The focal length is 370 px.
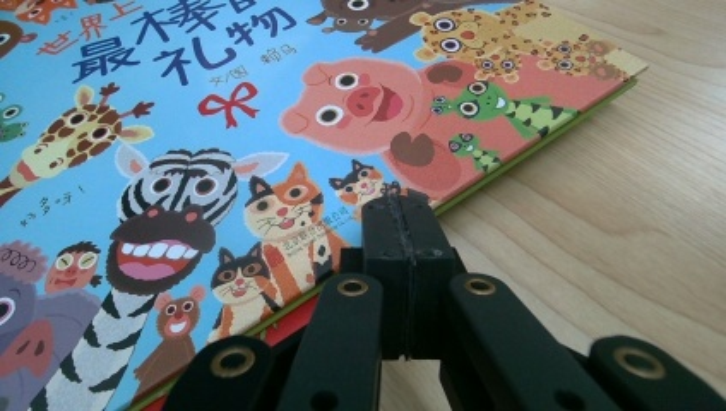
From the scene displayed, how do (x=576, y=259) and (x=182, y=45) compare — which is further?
(x=182, y=45)

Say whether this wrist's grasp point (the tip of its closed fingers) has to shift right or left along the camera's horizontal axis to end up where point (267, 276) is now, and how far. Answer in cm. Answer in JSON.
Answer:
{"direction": "left", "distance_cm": 3.2}

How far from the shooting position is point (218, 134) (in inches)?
4.80

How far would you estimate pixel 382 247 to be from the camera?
0.243 ft

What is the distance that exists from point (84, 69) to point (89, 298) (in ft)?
0.39

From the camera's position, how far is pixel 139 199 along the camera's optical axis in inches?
4.15

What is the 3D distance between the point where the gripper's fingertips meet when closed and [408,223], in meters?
0.03

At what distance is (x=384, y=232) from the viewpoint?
0.08m

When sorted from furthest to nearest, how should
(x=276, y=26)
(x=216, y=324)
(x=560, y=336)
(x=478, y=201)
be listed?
(x=276, y=26) → (x=478, y=201) → (x=560, y=336) → (x=216, y=324)

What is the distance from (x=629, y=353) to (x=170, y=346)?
0.09 meters

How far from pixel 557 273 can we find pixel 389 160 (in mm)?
66

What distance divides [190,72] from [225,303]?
0.346 ft

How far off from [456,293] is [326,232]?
0.04 m

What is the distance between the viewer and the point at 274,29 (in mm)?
164

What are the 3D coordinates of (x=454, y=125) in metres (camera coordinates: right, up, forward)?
(0.028, 0.024, 0.114)

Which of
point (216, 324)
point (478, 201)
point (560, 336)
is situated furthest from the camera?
point (478, 201)

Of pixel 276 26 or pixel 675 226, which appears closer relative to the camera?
pixel 675 226

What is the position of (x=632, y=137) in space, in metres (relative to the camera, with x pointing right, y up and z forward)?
(0.104, 0.026, 0.142)

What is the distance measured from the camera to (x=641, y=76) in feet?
0.52

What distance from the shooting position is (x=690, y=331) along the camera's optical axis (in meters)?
0.11

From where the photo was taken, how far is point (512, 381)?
0.158ft

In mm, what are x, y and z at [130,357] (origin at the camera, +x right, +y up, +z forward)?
(-51, -34, 82)

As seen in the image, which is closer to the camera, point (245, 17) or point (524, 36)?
point (524, 36)

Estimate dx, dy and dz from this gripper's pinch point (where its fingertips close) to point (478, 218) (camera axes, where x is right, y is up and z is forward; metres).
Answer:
(0.032, 0.002, 0.019)

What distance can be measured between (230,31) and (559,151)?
0.486 feet

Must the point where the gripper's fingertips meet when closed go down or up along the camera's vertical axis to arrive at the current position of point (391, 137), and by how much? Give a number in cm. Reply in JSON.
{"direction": "up", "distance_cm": 2.7}

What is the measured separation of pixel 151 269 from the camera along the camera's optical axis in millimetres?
93
